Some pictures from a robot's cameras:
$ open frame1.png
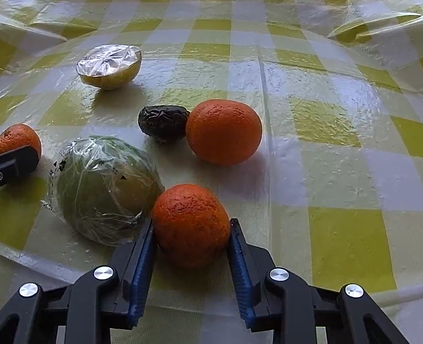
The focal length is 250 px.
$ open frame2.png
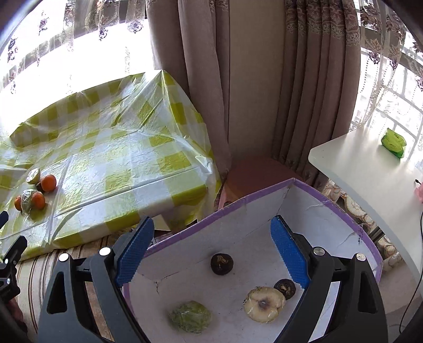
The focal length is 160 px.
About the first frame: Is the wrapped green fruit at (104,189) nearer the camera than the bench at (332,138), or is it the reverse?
the wrapped green fruit
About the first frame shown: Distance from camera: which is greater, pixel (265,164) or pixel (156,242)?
pixel (265,164)
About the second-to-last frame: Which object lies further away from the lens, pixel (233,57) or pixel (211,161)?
pixel (233,57)
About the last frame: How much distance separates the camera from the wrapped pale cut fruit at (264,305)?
approximately 0.18m
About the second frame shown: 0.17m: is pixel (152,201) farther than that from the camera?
yep
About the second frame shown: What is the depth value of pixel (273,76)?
approximately 0.60m
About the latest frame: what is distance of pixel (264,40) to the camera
approximately 0.47m
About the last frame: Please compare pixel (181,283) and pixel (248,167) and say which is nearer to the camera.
pixel (181,283)
